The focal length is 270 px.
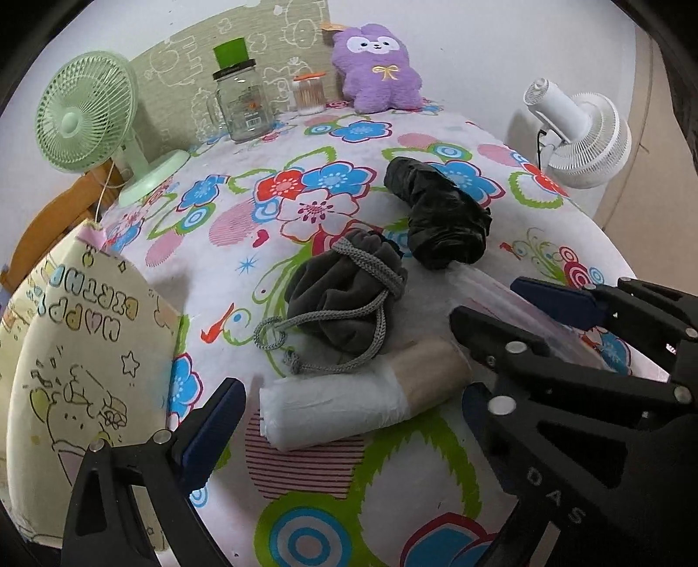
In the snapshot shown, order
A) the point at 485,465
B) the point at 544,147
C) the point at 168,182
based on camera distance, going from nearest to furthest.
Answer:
the point at 485,465
the point at 168,182
the point at 544,147

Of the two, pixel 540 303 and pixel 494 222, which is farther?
pixel 494 222

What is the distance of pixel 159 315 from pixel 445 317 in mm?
167

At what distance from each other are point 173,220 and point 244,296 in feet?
0.60

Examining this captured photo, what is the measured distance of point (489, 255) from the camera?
157mm

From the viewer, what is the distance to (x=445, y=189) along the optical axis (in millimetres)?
143

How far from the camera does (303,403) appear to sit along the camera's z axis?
105mm

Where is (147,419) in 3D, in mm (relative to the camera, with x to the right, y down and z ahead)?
(-107, 60, 101)

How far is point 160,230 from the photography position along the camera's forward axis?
242 mm

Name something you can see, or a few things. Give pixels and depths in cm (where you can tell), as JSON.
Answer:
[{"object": "green fan", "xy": [87, 122]}, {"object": "white roll", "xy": [349, 401], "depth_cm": 10.4}, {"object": "small swab jar", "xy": [310, 92], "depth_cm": 36.3}, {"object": "grey drawstring pouch", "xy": [345, 301], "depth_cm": 11.7}, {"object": "glass jar", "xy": [240, 105]}, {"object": "purple plush", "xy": [380, 66]}]

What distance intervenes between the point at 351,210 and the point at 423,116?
0.28 m

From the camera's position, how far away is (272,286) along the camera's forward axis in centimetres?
16.6

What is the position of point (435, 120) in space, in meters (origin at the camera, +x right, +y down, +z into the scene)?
(0.124, -0.274, 0.317)

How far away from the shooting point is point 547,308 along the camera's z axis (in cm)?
11.0

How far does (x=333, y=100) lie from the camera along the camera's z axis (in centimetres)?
43.9

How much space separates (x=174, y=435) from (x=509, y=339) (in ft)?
0.39

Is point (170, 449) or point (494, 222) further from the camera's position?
point (494, 222)

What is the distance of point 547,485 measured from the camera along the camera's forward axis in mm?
36
